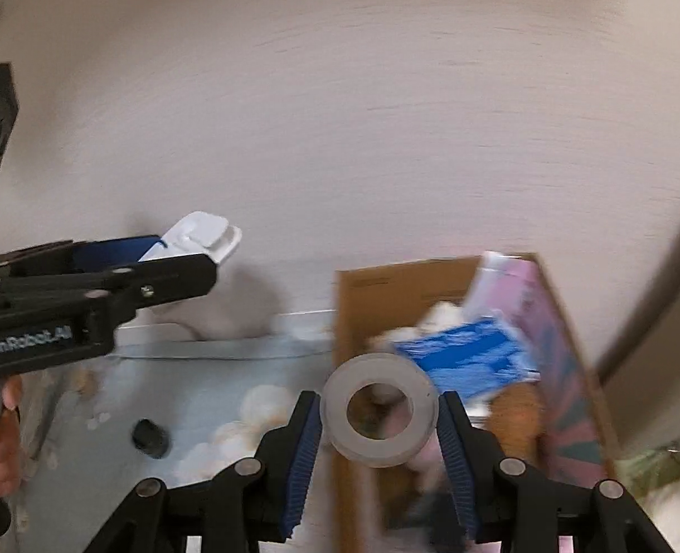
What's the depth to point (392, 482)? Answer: roughly 9.5 in
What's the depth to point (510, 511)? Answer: roughly 2.3 in
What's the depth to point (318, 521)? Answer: roughly 9.1 in
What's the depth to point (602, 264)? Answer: roughly 10.7 in
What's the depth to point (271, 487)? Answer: roughly 2.8 in
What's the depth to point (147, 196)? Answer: roughly 10.8 in
